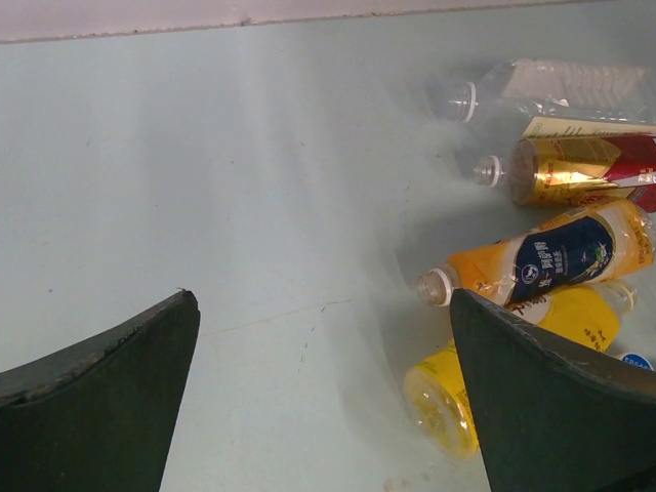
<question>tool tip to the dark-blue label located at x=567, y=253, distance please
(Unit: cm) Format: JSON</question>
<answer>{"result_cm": 28.3}</answer>
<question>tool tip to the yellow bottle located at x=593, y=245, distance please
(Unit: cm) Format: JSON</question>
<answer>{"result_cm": 30.5}</answer>
